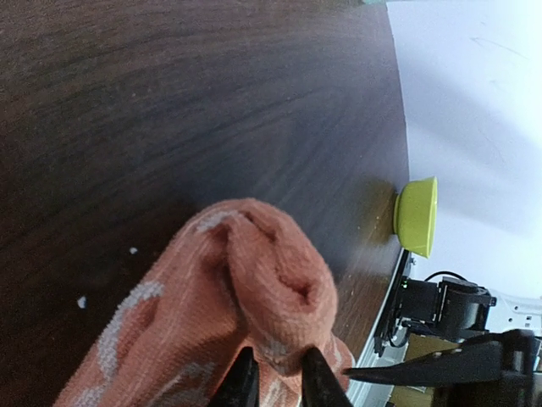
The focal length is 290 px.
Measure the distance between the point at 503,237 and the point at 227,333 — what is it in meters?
0.604

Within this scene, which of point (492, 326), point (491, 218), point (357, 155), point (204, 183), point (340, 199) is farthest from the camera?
point (491, 218)

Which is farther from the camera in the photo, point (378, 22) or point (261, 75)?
point (378, 22)

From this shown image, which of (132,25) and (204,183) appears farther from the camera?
(204,183)

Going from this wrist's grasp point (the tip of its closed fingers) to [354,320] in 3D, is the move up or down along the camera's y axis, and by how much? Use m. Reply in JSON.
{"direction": "down", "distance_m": 0.053}

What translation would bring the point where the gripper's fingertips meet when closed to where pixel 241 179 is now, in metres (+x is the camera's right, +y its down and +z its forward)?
(-0.015, -0.066, 0.019)

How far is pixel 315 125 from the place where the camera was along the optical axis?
0.520 ft

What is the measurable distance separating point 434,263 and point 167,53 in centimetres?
64.9

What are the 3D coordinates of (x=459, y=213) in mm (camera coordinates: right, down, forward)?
(356, 3, 484)

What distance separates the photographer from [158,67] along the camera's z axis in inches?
2.94

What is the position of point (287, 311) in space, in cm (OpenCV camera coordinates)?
(0.3, 2.7, 7.5)

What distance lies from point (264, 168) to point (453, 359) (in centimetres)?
12.7

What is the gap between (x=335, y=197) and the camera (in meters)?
0.191

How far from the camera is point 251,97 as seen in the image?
0.366 feet

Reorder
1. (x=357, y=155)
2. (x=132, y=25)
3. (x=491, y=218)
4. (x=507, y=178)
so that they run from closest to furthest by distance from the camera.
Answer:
(x=132, y=25) < (x=357, y=155) < (x=507, y=178) < (x=491, y=218)

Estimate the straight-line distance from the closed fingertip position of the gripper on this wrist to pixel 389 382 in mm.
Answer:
61

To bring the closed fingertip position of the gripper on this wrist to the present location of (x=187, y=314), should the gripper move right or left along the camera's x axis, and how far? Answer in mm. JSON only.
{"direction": "left", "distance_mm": 26}

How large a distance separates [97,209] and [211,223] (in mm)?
34

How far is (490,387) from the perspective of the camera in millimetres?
96

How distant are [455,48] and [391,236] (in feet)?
1.046

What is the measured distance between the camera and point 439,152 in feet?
1.462

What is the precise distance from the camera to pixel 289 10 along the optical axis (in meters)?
0.127

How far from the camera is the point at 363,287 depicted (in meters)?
0.270

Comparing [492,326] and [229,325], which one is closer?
[229,325]

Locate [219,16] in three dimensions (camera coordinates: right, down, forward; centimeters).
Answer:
(-2.3, -7.5, 9.1)

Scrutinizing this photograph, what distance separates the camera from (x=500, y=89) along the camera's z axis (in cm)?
33.4

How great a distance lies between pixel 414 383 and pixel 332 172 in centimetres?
13.3
